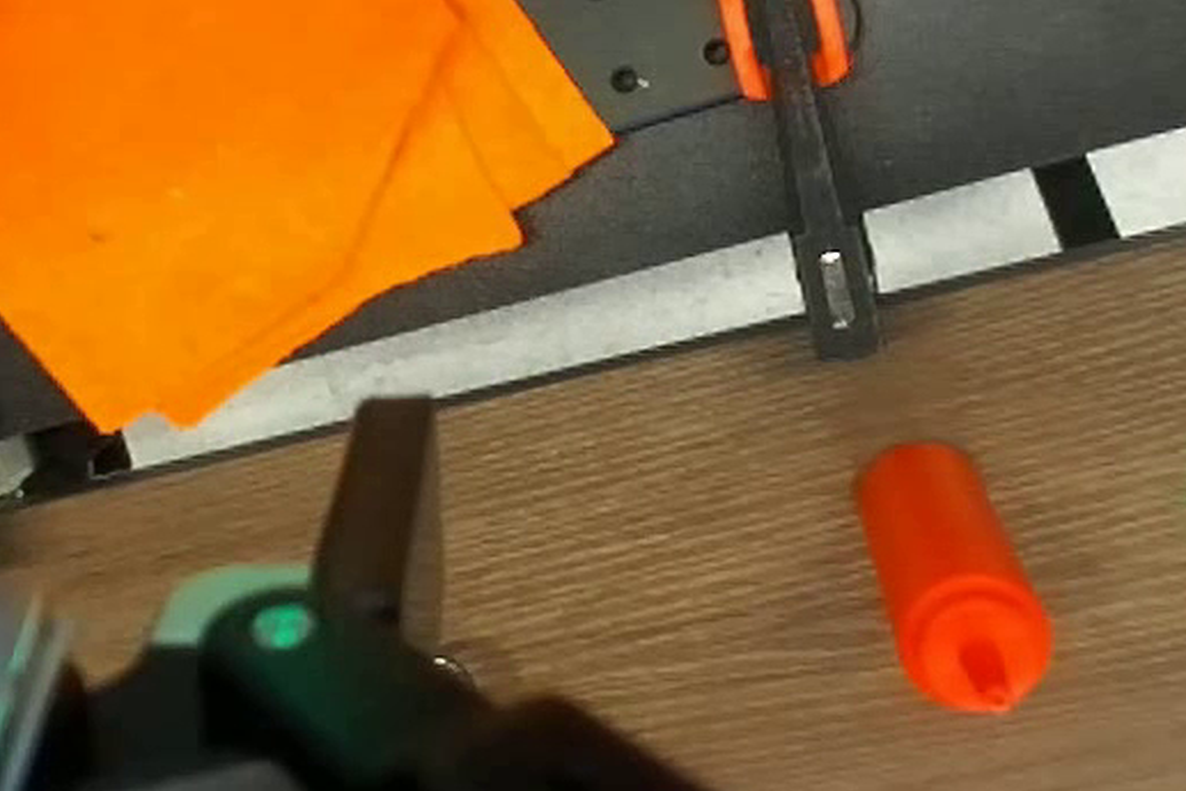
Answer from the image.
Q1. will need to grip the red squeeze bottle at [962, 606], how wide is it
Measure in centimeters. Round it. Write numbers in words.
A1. Three centimetres.

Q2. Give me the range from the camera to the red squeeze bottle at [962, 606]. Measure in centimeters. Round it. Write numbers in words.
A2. Thirty-eight centimetres.

